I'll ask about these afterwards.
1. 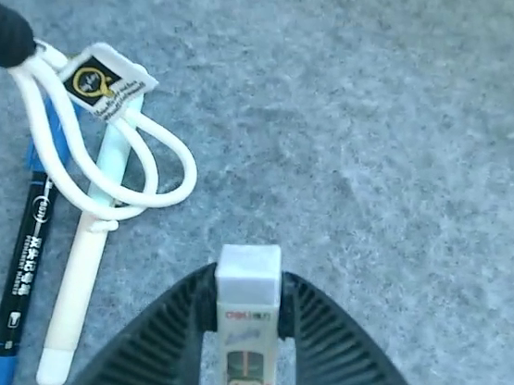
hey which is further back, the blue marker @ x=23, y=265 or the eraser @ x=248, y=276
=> The blue marker
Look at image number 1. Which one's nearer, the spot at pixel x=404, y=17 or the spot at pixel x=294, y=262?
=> The spot at pixel x=294, y=262
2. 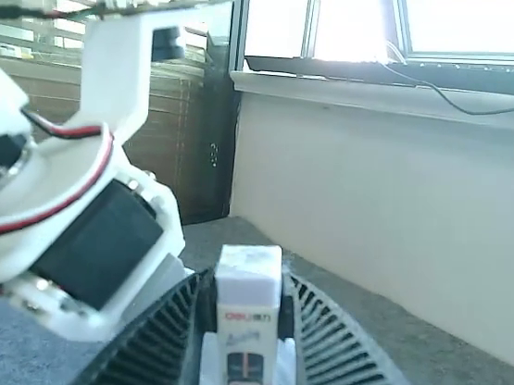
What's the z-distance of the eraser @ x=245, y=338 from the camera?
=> 11.8 centimetres
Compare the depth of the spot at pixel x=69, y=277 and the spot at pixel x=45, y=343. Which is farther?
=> The spot at pixel x=45, y=343
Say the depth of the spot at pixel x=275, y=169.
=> 68.4 centimetres
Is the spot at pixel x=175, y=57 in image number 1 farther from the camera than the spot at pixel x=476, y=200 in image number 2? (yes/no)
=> No
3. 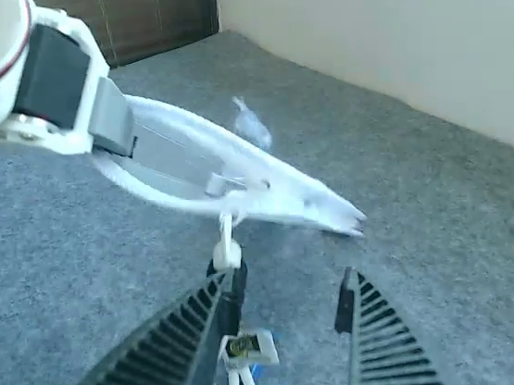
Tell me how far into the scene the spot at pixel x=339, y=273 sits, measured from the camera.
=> 32.5 centimetres
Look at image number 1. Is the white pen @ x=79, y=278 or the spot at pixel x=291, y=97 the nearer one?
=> The white pen @ x=79, y=278
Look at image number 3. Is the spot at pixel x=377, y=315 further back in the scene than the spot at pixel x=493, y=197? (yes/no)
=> No
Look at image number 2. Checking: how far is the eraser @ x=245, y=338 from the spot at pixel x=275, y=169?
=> 57.2 centimetres
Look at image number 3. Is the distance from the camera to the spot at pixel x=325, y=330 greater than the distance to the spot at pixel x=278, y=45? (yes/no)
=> No
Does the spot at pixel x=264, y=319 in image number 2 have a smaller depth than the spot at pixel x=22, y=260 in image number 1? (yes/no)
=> Yes
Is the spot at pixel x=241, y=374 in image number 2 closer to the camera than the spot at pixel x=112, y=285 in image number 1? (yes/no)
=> Yes
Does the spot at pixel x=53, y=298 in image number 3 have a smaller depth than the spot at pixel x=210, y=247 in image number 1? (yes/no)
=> No
